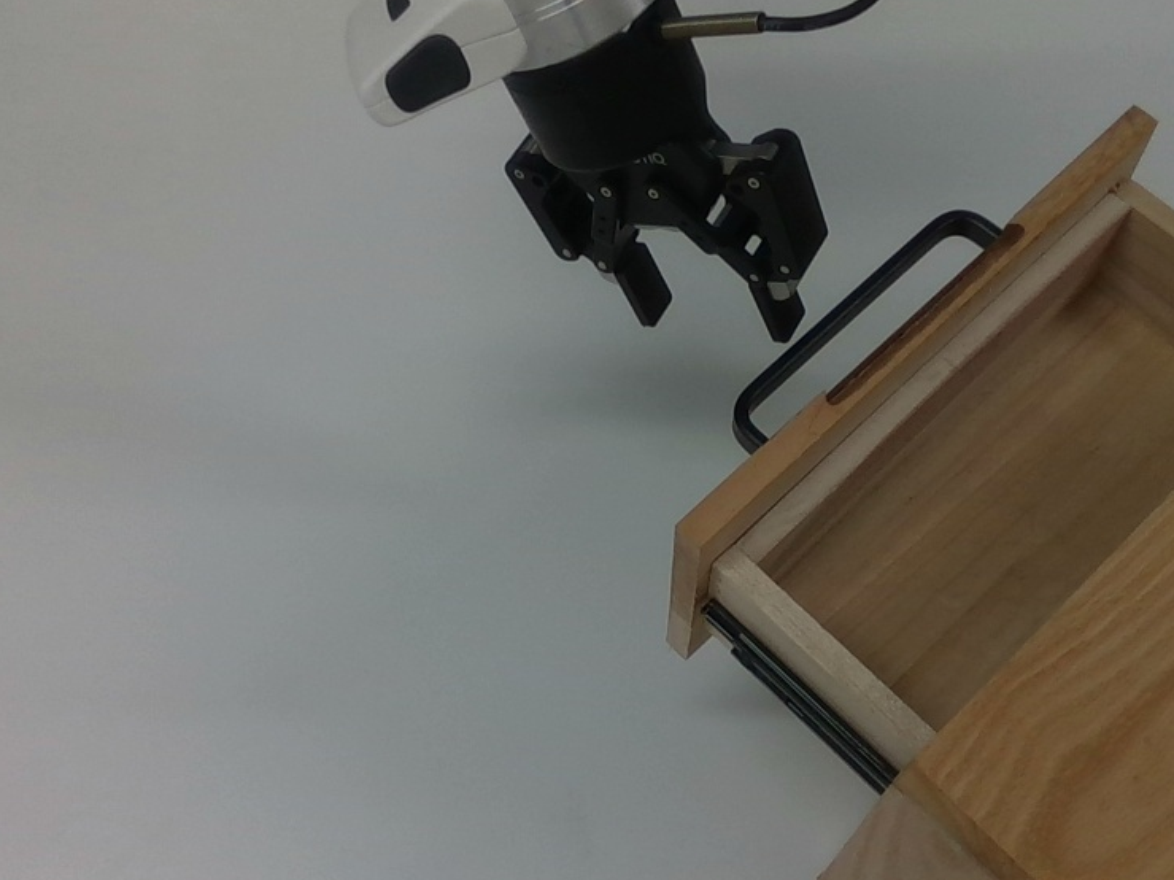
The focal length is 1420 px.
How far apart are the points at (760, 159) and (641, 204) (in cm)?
7.0
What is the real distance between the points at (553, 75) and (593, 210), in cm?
9.1
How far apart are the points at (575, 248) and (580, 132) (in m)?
0.114
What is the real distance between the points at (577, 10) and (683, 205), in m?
0.107
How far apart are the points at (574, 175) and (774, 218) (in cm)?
9.8
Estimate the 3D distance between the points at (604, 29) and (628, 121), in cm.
4.2
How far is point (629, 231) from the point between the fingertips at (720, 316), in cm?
5.9
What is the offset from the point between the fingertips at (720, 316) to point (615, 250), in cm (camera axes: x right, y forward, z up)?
-4.9, -2.4, 2.8
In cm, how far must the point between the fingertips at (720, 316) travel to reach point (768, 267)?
6.6
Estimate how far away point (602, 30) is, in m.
0.515
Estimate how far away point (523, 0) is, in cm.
50.2
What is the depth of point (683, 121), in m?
0.561
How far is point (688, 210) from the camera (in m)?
0.591
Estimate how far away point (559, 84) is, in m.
0.535
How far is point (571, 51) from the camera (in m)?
0.532
